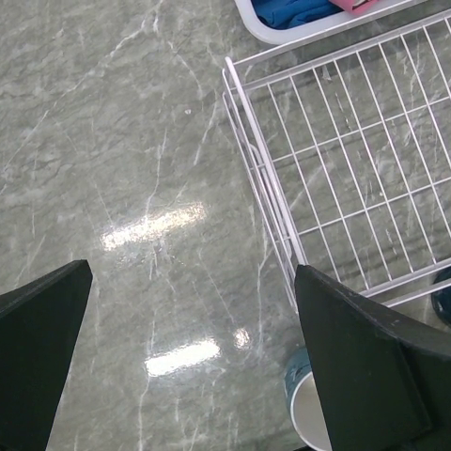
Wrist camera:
* **the rack near (373, 147) camera depth:** 448 millimeters
* **L/R of the rack near (373, 147) w.r.t. gripper:** right
